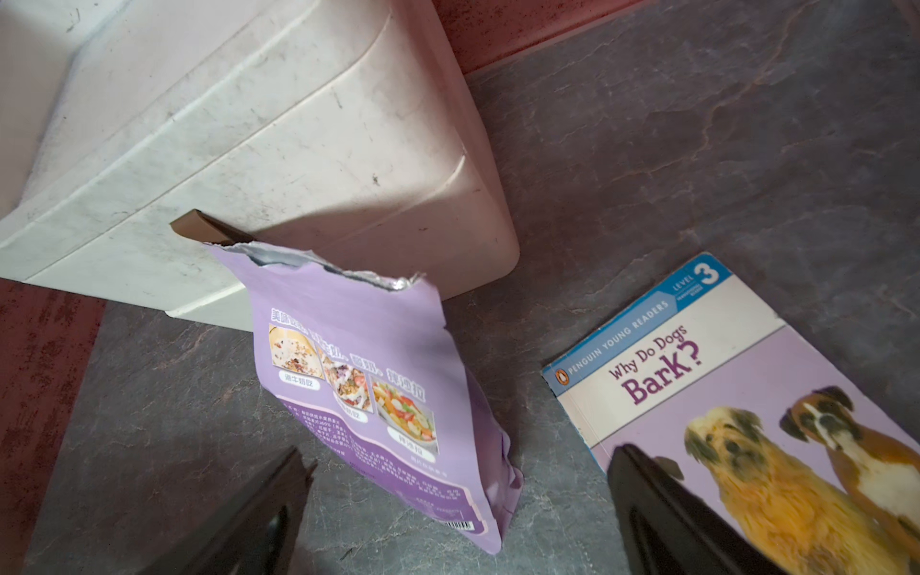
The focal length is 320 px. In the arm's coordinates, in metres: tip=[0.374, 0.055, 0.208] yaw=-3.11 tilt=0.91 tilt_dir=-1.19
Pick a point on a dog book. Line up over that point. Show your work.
Dog book: pixel (697, 380)
Going straight down, the gripper lands at: (552, 435)
Offset right in the image ≈ 0.104 m
Offset up in the image ≈ 0.036 m
Image right, in the arm's axes = (cos(yaw), sin(yaw)) = (cos(-3.11), sin(-3.11)) = (-1.000, -0.032)
Image up, in the arm's axes = (-sin(yaw), cos(yaw)) = (0.032, -1.000)
Move = offset right × image right + offset up × image up = 0.104 × (-1.000, -0.032) + 0.036 × (0.032, -1.000) = (-0.103, -0.039) m
Goal = tip + move = (0.374, 0.055) + (-0.103, -0.039) = (0.271, 0.016) m
Length of the move = √((-0.103)² + (-0.039)²) = 0.110 m
Already lined up (within 0.02 m)? 0.110 ≥ 0.02, so no
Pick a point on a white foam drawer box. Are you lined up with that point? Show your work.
White foam drawer box: pixel (292, 116)
Going straight down, the gripper lands at: (552, 435)
Offset right in the image ≈ -0.057 m
Offset up in the image ≈ 0.117 m
Image right, in the arm's axes = (cos(yaw), sin(yaw)) = (cos(-3.11), sin(-3.11)) = (-1.000, -0.032)
Image up, in the arm's axes = (-sin(yaw), cos(yaw)) = (0.032, -1.000)
Move = offset right × image right + offset up × image up = -0.057 × (-1.000, -0.032) + 0.117 × (0.032, -1.000) = (0.061, -0.115) m
Goal = tip + move = (0.374, 0.055) + (0.061, -0.115) = (0.435, -0.060) m
Length of the move = √(0.061² + (-0.115)²) = 0.130 m
Lined up (within 0.02 m)? 0.130 ≥ 0.02, so no
